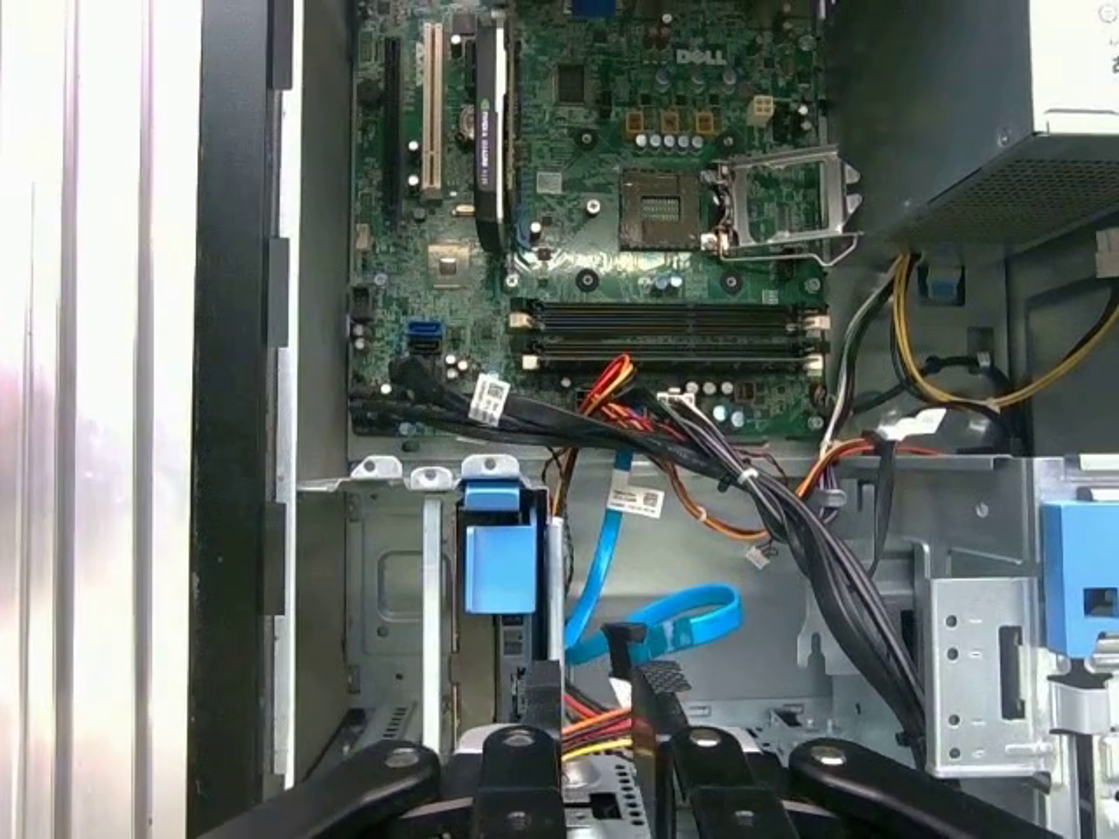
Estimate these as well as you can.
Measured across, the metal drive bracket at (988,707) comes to 1.5 inches.
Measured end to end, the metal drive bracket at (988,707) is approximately 2.4 inches.
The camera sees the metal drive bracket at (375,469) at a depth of 8.2 inches.
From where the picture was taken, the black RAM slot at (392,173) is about 13.8 inches away.
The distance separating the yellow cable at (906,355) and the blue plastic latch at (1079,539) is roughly 5.9 inches.
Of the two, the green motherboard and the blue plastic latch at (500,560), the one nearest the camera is the blue plastic latch.
